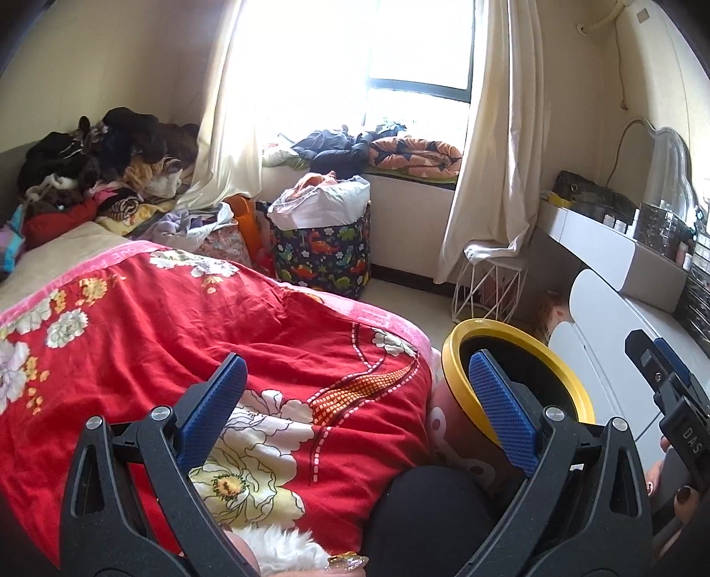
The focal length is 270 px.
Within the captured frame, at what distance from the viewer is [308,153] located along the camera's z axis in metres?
1.557

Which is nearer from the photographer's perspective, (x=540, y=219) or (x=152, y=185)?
(x=540, y=219)

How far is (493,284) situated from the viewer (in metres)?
1.312

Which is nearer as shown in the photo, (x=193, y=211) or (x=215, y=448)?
(x=215, y=448)

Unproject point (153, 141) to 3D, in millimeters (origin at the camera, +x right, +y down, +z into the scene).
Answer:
(-1161, -814, 1103)

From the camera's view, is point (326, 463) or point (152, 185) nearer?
point (326, 463)

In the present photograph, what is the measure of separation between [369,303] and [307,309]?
1.064 metres

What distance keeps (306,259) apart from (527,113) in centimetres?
128.9

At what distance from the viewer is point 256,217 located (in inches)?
65.49

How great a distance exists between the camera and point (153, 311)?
360 millimetres

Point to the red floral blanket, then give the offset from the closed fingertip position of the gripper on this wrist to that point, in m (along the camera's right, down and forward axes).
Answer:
[177, 333], offset (-0.242, 0.035, 0.182)

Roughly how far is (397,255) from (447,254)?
1.169 feet

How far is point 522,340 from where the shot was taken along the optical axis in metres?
0.400

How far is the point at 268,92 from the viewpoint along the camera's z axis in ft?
5.256

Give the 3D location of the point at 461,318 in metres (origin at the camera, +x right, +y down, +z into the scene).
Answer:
(0.566, 0.189, 1.368)

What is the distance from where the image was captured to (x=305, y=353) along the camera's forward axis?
0.352m

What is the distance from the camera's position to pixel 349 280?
4.480ft

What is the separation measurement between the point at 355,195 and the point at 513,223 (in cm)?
76.5
